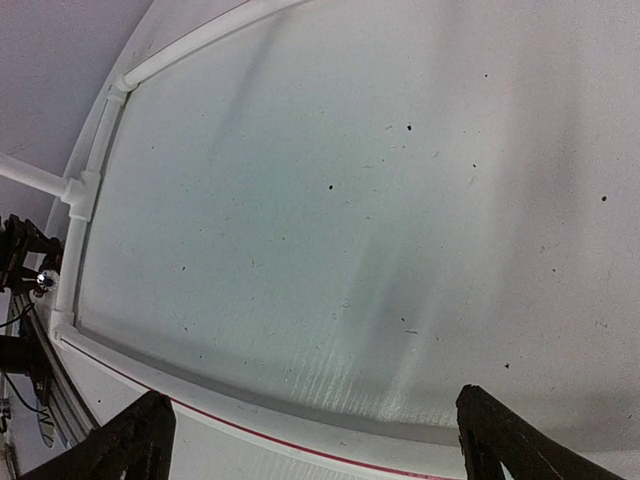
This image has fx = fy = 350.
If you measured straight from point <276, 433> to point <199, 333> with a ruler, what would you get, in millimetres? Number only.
102
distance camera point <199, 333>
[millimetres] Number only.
259
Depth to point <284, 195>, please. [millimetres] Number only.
247
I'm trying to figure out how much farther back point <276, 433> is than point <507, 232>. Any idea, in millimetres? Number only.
37
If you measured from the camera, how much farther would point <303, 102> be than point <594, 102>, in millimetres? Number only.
111
